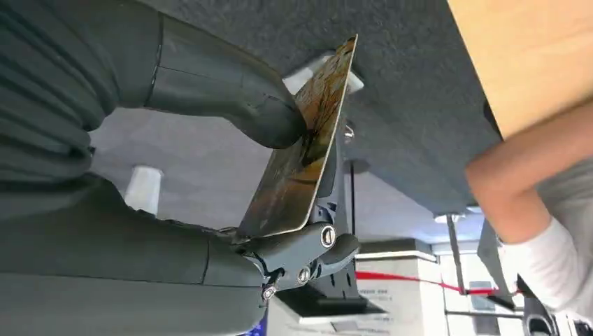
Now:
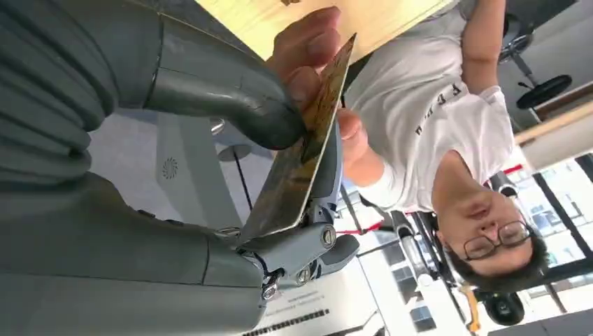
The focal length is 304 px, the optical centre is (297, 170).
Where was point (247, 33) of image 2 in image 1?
[490, 64]
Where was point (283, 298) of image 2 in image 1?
[351, 323]
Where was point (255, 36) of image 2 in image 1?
[498, 68]
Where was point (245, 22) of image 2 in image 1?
[499, 49]
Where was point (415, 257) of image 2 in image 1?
out of view
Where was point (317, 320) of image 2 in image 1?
out of view
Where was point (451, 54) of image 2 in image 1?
out of view
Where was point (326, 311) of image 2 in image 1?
out of view
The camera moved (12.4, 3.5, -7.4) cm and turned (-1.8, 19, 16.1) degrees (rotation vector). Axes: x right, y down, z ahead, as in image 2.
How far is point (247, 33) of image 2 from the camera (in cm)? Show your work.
In image 1: (490, 64)
Lens distortion: small
Corrected for the turn = (490, 64) rotated by (1.8, -19, -16.1) degrees = (340, 35)
Parallax in x = 340 − 247 = 93 px
Pixels from centre = 340 − 297 = 43 px
Depth = (focal length × move right − pixels from centre × move ahead) ÷ parallax = (304 × 12.4 − 43 × (-7.4)) ÷ 93 = (3769.6 − (-318.2)) ÷ 93 = 4087.8 ÷ 93 = 44.0 cm
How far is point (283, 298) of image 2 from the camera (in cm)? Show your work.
In image 1: (351, 323)
Lens distortion: small
Corrected for the turn = (351, 323) rotated by (1.8, -19, -16.1) degrees = (288, 301)
Parallax in x = 288 − 283 = 5 px, too small to triangulate
Depth by eye ≈ 602.0 cm
